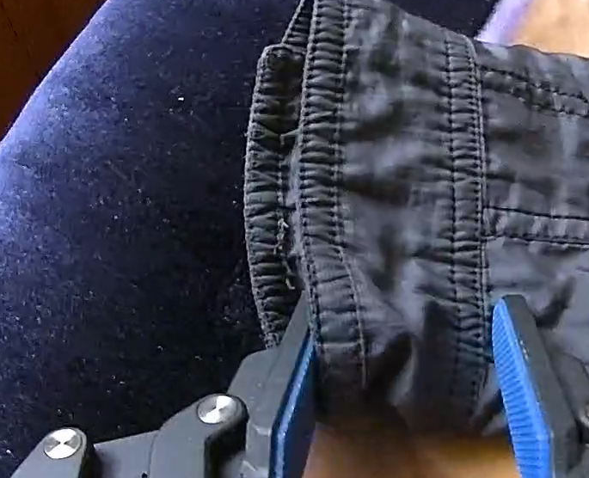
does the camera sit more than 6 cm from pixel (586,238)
yes
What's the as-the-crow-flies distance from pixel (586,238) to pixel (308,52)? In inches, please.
approximately 3.4 in
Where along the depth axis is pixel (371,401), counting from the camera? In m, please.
approximately 0.108 m
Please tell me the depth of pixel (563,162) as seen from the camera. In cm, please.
approximately 12.8 cm
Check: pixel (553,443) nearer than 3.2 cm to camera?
no
